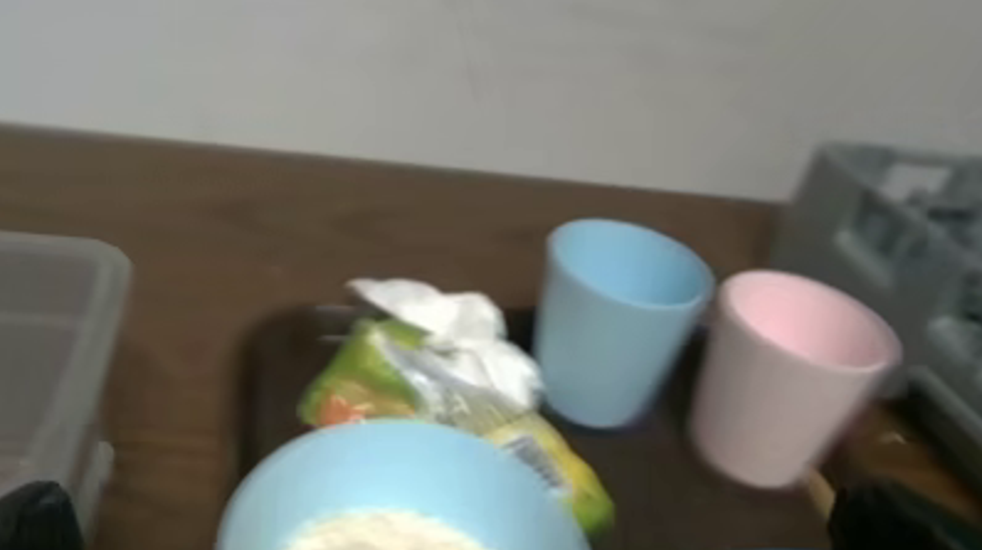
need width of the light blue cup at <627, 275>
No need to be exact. It's about 3in across.
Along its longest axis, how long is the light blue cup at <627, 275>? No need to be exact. 4in or so.
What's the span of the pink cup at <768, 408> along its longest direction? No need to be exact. Roughly 4in.
